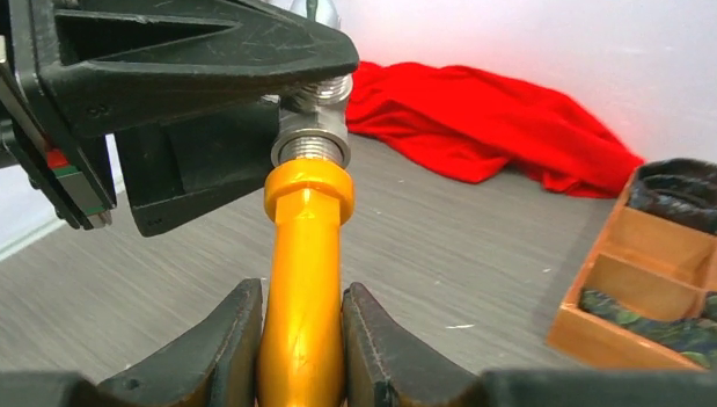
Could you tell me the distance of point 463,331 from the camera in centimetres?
44.7

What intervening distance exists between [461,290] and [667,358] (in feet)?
0.555

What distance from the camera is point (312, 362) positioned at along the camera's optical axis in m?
0.111

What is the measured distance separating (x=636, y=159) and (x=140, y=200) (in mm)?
581

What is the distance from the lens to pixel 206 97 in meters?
0.131

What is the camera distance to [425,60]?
72.5 cm

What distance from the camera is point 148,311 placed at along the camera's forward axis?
0.445 metres

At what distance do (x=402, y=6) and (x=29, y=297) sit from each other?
57.7cm

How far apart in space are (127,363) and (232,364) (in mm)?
371

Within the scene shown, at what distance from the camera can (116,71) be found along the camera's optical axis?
114mm

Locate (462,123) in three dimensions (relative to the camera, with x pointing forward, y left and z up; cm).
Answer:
(63.7, -12.6, 9.7)

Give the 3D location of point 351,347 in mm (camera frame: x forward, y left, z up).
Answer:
(109, 2, -32)

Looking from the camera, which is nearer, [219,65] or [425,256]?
[219,65]

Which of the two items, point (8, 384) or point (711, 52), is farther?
point (711, 52)

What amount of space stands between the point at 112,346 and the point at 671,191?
0.559 meters

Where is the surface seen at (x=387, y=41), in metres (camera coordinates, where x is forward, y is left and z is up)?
(0.741, -0.040, 0.232)

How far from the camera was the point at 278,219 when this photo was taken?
0.144 metres

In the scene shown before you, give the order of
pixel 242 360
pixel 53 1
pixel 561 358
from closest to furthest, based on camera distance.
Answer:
pixel 242 360 < pixel 53 1 < pixel 561 358

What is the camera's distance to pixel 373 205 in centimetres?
59.0

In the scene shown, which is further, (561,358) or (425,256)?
(425,256)

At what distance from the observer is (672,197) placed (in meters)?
0.534

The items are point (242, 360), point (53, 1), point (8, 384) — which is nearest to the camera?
point (8, 384)

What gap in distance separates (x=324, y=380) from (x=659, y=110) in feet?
2.043
